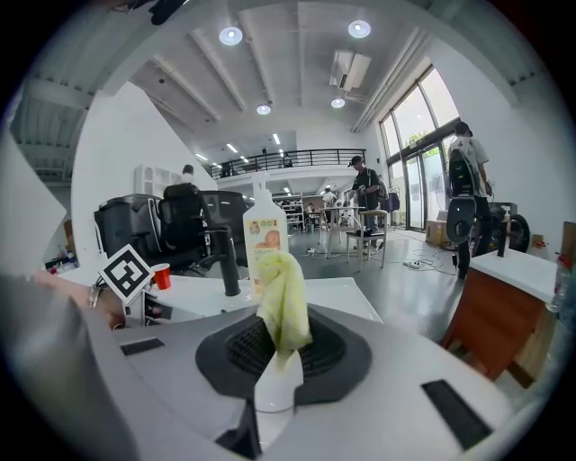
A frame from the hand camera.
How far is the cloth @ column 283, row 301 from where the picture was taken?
Around 0.08 m.
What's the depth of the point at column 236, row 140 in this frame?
Depth: 5.07 m.
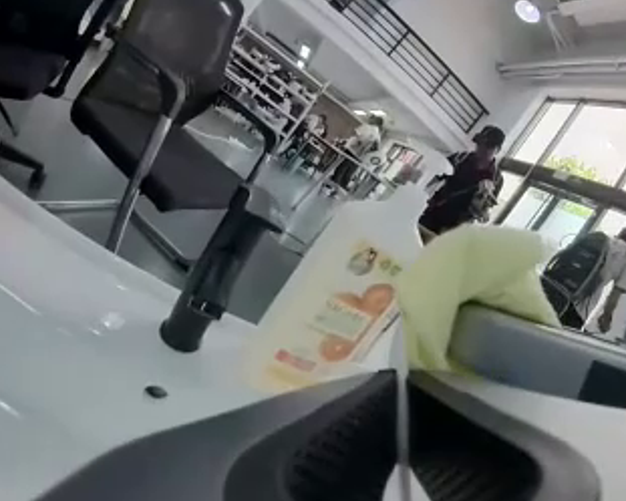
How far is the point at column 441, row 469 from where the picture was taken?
Around 0.08 m.
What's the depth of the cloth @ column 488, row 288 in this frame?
Depth: 0.11 m.
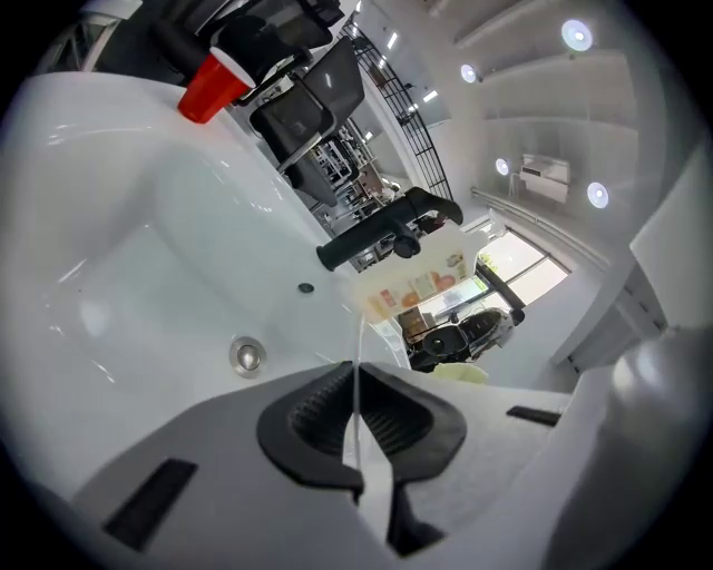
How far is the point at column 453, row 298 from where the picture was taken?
Around 3.99 m.
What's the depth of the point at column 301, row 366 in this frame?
Depth: 0.26 m.
